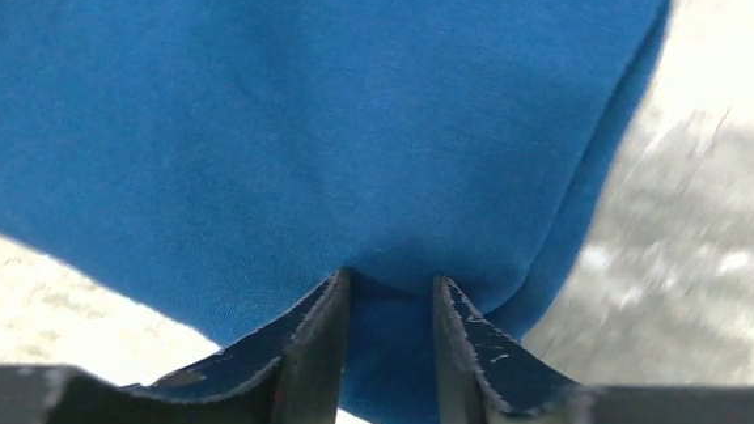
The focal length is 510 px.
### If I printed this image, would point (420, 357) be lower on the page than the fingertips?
yes

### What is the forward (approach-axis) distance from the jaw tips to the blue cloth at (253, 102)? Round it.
about 0.04 metres

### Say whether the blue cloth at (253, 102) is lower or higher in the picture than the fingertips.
higher

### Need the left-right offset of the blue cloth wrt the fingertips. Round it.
left: 0.04 metres

